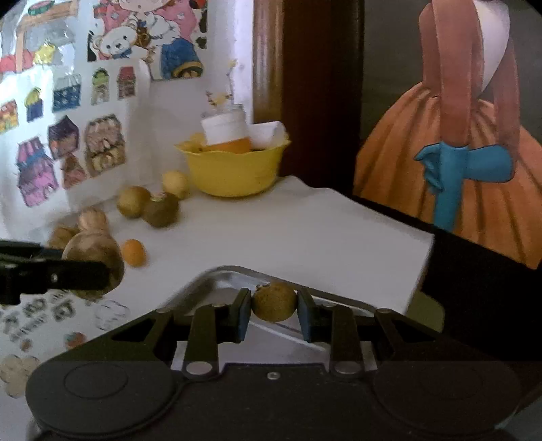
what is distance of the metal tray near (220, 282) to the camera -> It's roughly 0.270 metres from the lens.
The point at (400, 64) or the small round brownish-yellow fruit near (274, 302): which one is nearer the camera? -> It's the small round brownish-yellow fruit near (274, 302).
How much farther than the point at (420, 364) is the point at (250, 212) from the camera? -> Around 0.363 metres, I think.
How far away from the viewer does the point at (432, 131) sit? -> The point at (432, 131) sits about 0.473 metres away.
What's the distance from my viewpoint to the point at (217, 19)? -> Its depth is about 0.408 metres.
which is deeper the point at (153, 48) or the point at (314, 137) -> The point at (314, 137) is deeper.
